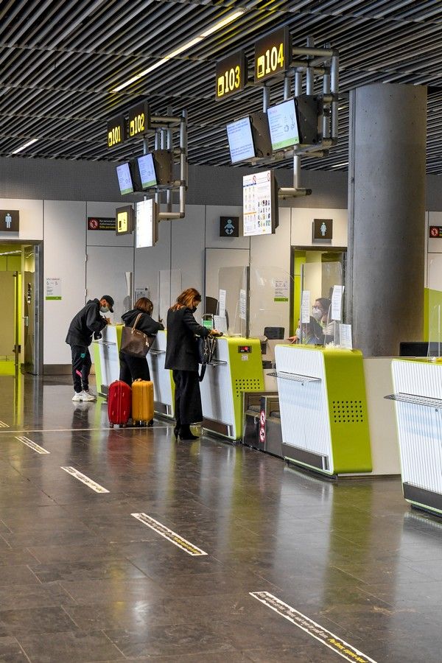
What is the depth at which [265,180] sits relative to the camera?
33.0 ft

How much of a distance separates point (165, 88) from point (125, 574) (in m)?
7.64

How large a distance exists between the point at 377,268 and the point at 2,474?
4.33m

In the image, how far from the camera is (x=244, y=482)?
25.4 ft

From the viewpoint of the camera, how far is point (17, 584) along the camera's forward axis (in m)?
4.77

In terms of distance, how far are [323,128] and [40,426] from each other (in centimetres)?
459

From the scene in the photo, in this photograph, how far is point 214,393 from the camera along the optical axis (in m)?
10.4

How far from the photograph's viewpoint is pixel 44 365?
58.4 ft

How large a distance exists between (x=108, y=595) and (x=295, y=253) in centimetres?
1629

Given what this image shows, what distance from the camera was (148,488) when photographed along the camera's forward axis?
24.5ft

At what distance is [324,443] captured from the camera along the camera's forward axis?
794cm

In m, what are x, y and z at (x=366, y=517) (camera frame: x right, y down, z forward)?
(0.96, 1.23, 6.53)

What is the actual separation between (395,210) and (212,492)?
13.2 feet

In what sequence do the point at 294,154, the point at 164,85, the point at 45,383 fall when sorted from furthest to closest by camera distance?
1. the point at 45,383
2. the point at 164,85
3. the point at 294,154

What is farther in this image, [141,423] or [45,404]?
[45,404]

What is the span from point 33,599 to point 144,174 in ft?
30.7

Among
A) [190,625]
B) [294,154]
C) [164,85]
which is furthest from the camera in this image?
[164,85]

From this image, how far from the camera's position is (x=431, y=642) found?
13.4ft

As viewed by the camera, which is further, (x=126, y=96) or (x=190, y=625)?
(x=126, y=96)

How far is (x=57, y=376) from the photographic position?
17828 millimetres

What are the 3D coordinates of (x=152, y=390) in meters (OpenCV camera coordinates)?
(-0.78, 0.66, 11.16)

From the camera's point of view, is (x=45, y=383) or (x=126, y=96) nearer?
(x=126, y=96)

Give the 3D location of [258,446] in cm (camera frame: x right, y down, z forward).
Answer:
(37, 111, 953)
